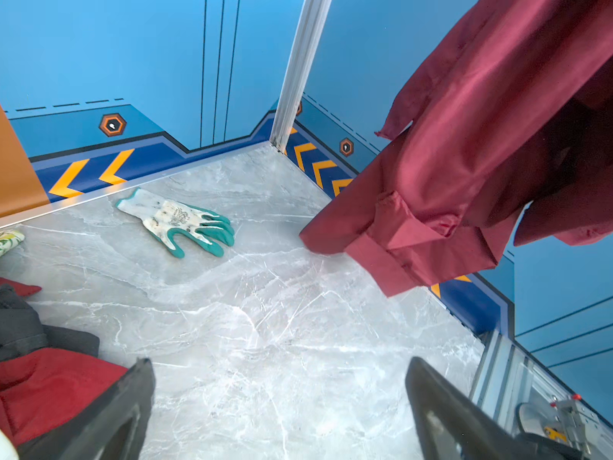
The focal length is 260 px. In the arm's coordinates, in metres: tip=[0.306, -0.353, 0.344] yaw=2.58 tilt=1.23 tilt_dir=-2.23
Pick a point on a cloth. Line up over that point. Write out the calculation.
Cloth: pixel (28, 393)
Spot straight below the gripper: (208, 453)
Error right in the image ≈ -0.204 m
Error up in the image ≈ 0.043 m
Image right, in the arm's axes = (cos(yaw), sin(yaw)) = (cos(2.58), sin(2.58)) = (-0.846, 0.533)
Image up, in the arm's axes = (-sin(yaw), cos(yaw)) = (-0.533, -0.846)
Move = error right × image right + error up × image up = -0.204 × (-0.846, 0.533) + 0.043 × (-0.533, -0.846) = (0.150, -0.145) m
New position = tip + move = (0.306, -0.353) + (0.150, -0.145) = (0.456, -0.498) m
Length of the move = √(0.150² + (-0.145)²) = 0.209 m
Lined up before moving (within 0.02 m)? 0.209 ≥ 0.02, so no
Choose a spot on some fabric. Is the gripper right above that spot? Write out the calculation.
Fabric: pixel (422, 219)
Spot straight below the gripper: (208, 453)
Error right in the image ≈ 0.191 m
Error up in the image ≈ 0.181 m
Image right, in the arm's axes = (cos(yaw), sin(yaw)) = (cos(2.58), sin(2.58)) = (-0.846, 0.533)
Image up, in the arm's axes = (-sin(yaw), cos(yaw)) = (-0.533, -0.846)
Move = error right × image right + error up × image up = 0.191 × (-0.846, 0.533) + 0.181 × (-0.533, -0.846) = (-0.258, -0.051) m
New position = tip + move = (0.306, -0.353) + (-0.258, -0.051) = (0.048, -0.404) m
Length of the move = √((-0.258)² + (-0.051)²) = 0.263 m
Lined up (within 0.02 m)? 0.263 ≥ 0.02, so no
